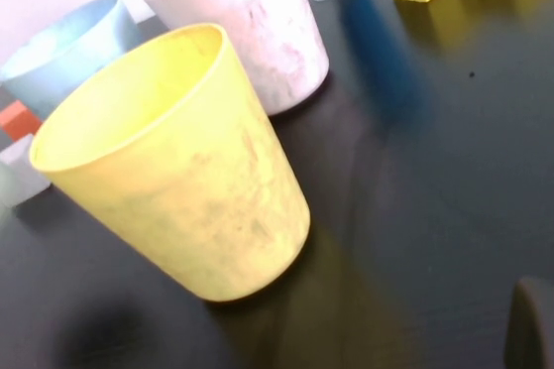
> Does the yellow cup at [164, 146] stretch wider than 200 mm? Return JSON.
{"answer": false}
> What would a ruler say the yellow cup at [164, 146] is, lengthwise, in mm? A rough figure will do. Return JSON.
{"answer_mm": 105}
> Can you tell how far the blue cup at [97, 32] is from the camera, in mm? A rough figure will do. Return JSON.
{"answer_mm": 307}
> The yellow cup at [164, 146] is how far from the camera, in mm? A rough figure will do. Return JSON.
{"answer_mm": 182}
